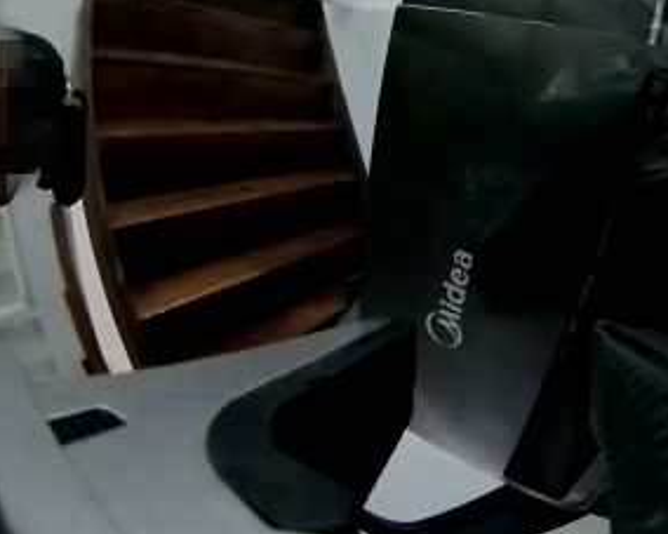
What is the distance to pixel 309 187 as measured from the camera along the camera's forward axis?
1.793 meters

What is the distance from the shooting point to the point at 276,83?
174.9 cm

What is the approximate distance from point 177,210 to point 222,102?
576 mm

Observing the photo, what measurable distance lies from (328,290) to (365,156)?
0.749 m

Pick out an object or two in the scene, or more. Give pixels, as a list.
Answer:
- Midea panel [448, 292]

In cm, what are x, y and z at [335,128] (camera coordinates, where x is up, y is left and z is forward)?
(75.8, 2.6, 196.3)

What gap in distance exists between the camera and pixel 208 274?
4.910 ft

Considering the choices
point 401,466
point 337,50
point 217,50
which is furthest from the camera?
point 337,50

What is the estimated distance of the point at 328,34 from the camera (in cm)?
194.5

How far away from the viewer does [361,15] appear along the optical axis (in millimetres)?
1788

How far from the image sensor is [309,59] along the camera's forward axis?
1991 millimetres

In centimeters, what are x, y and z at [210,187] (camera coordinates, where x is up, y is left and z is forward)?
(31.2, 53.4, 158.8)

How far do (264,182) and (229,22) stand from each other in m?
0.800

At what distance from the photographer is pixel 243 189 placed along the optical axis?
64.44 inches

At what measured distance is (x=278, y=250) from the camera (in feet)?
5.624

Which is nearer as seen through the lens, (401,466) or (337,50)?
(401,466)

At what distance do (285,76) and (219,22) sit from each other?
42.5 centimetres
